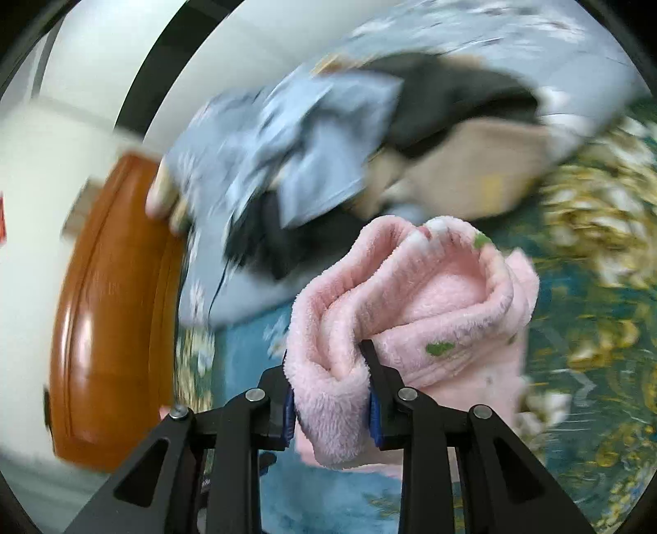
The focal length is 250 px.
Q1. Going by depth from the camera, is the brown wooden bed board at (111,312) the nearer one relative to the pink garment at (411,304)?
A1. no

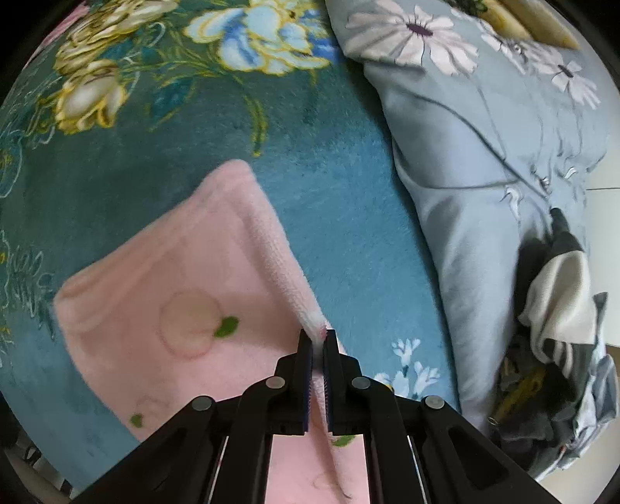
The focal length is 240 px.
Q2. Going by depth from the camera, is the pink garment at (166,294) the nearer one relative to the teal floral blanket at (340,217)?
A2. yes

